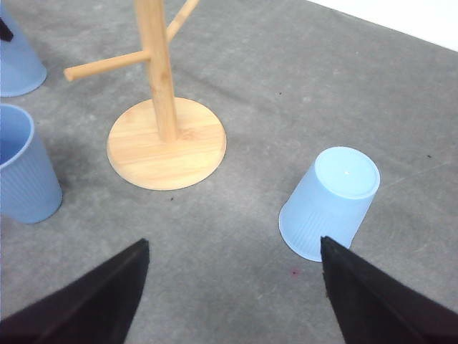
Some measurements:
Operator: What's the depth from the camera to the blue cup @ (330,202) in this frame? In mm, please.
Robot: That's 280 millimetres.
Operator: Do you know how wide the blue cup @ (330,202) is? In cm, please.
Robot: Best guess: 6.7 centimetres.
